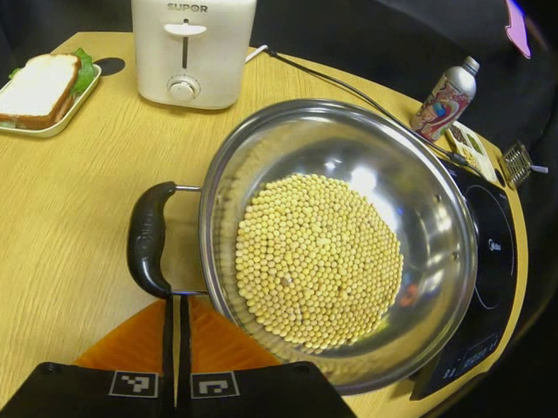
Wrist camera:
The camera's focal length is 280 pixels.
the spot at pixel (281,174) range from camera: 10.2 inches
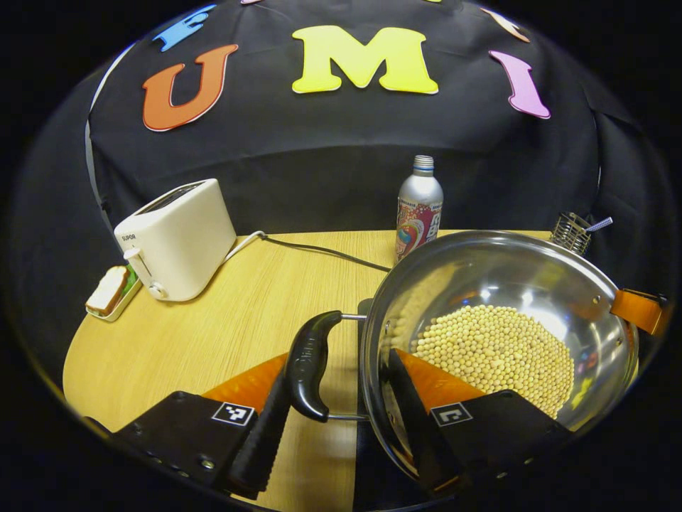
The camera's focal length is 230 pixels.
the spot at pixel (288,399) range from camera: 3.9 inches
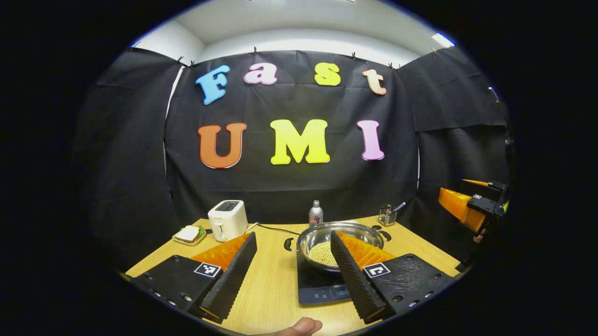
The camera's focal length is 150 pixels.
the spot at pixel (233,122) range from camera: 31.5 inches
